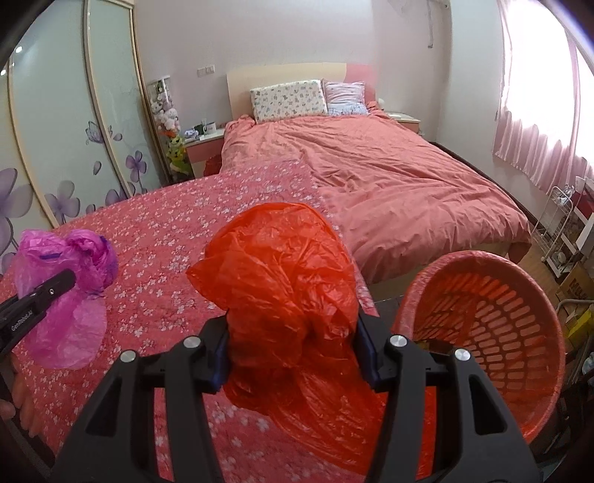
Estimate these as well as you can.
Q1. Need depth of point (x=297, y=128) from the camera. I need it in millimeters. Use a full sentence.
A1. The distance between the lens and point (x=297, y=128) is 1590mm.

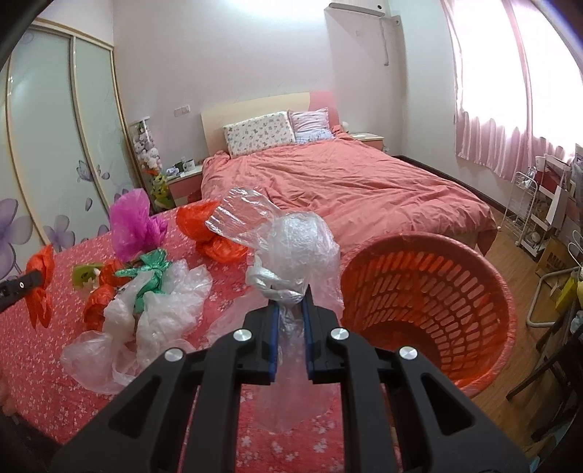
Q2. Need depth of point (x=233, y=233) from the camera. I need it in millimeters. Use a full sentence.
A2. The distance between the lens and point (x=233, y=233) is 131mm.

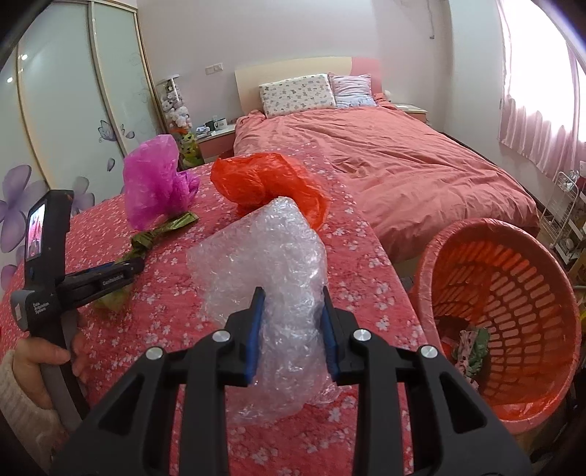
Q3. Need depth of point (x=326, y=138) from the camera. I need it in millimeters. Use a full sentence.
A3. The distance between the lens and point (x=326, y=138) is 1210mm.

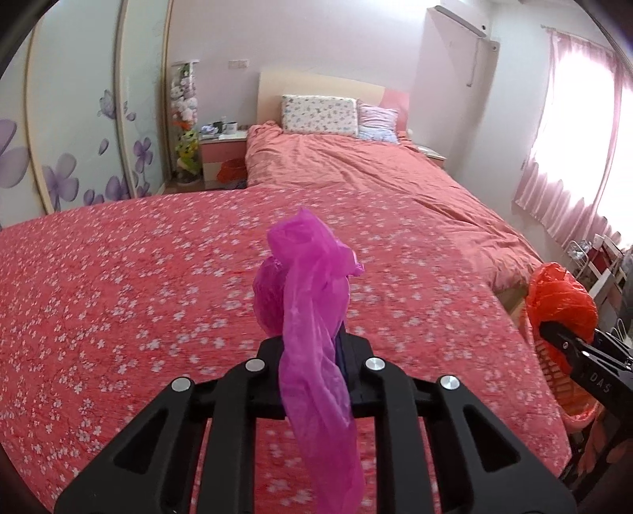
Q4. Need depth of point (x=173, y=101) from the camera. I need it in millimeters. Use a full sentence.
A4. The distance between the lens and point (x=173, y=101) is 1481mm.

